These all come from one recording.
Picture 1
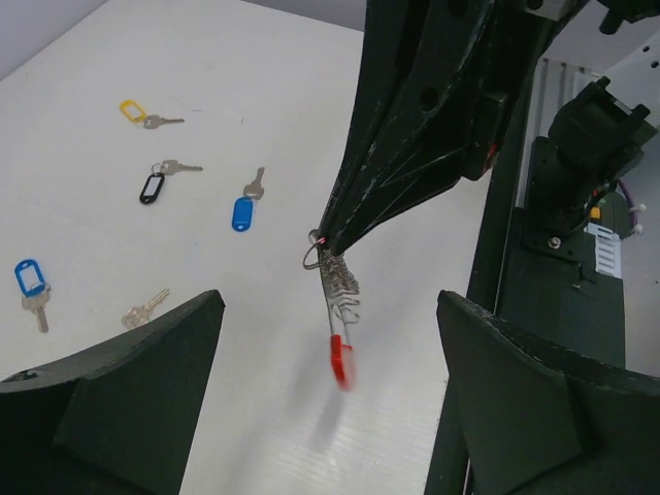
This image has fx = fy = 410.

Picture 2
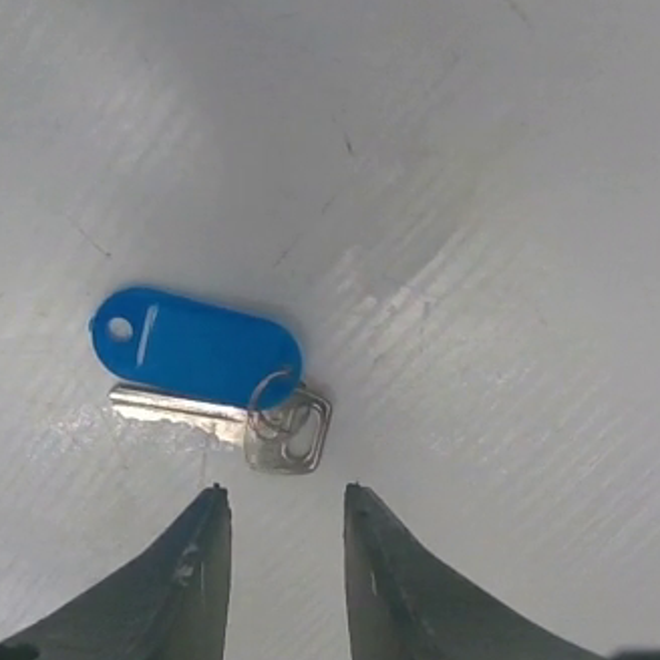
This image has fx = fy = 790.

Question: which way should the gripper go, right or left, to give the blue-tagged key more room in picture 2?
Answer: right

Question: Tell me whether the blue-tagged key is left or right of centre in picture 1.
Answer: left

